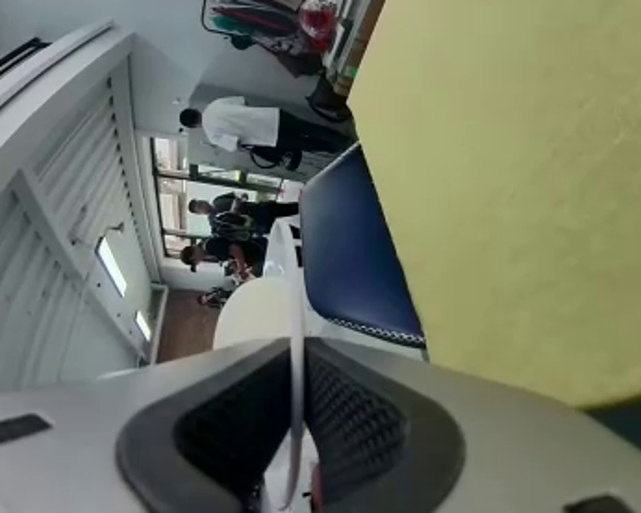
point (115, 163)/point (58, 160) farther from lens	Point (115, 163).
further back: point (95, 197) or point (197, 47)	Point (95, 197).
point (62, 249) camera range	1.97 m.
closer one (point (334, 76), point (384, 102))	Point (384, 102).
